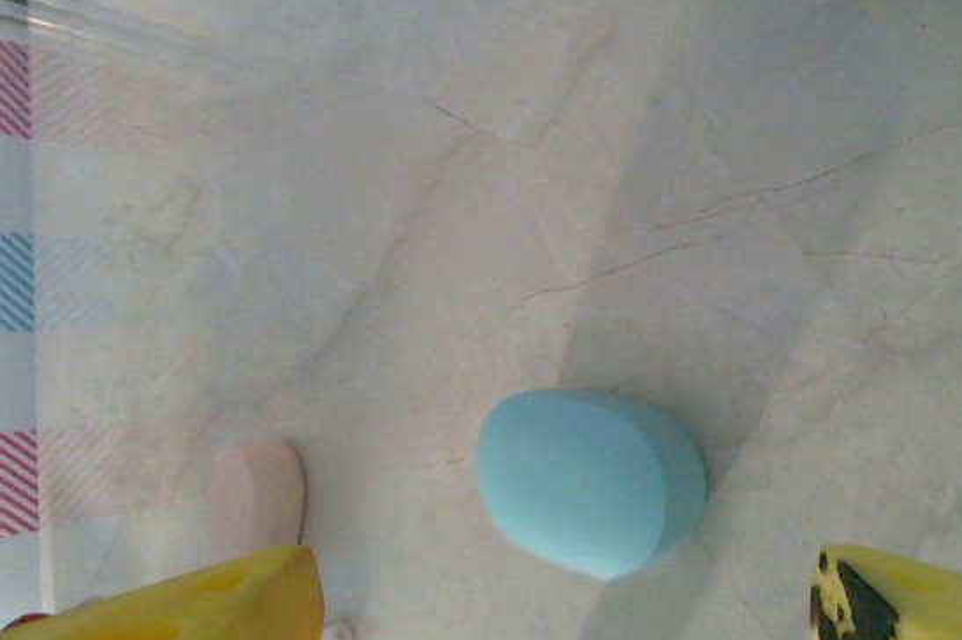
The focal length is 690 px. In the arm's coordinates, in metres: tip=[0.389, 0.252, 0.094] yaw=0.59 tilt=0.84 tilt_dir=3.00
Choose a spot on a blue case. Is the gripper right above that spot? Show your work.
Blue case: pixel (593, 482)
Going straight down, the gripper lands at: (792, 496)
Error right in the image ≈ -0.037 m
Error up in the image ≈ 0.003 m
Image right, in the arm's axes = (cos(yaw), sin(yaw)) = (cos(0.59), sin(0.59)) = (0.831, 0.556)
Image up, in the arm's axes = (-sin(yaw), cos(yaw)) = (-0.556, 0.831)
Move = error right * image right + error up * image up = -0.037 * (0.831, 0.556) + 0.003 * (-0.556, 0.831) = (-0.032, -0.018) m
New position = tip + move = (0.389, 0.252) + (-0.032, -0.018) = (0.357, 0.234) m
Length of the move = sqrt((-0.032)^2 + (-0.018)^2) = 0.037 m
Lined up (within 0.02 m)? 0.037 >= 0.02, so no
